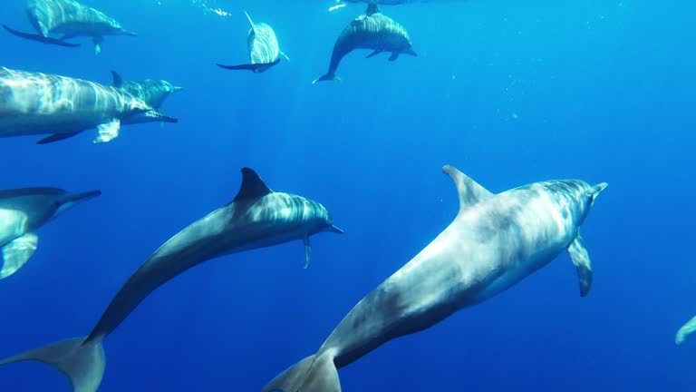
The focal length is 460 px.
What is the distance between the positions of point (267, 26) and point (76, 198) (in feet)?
24.0

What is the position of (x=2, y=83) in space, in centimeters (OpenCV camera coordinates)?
(-474, -153, 630)

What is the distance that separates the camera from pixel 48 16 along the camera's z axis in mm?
14023

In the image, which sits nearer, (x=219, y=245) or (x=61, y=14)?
(x=219, y=245)

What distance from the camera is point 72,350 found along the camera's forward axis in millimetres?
4965

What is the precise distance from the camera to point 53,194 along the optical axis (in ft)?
23.6

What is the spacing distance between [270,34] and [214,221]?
7941 millimetres

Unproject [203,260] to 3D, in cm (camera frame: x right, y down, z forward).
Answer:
(-176, 79, 560)

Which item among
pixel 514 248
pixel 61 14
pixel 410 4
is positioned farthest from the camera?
pixel 410 4

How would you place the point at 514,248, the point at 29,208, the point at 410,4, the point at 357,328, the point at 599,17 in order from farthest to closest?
the point at 599,17 → the point at 410,4 → the point at 29,208 → the point at 514,248 → the point at 357,328

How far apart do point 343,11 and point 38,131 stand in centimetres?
3012

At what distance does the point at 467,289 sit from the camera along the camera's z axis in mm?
4340

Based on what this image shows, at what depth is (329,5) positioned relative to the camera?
105ft

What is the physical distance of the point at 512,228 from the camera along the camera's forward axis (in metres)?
4.94

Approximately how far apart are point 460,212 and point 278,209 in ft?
8.86

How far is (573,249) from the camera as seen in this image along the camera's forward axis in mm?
6422

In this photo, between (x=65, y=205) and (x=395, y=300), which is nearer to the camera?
(x=395, y=300)

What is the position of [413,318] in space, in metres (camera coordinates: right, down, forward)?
(0.58, 1.09, 4.07)

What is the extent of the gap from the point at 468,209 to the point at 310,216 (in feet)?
10.9

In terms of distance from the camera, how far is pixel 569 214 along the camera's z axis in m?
6.12

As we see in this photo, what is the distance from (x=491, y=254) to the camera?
15.0 feet

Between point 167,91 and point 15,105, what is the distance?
6419 millimetres

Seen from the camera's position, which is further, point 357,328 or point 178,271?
point 178,271
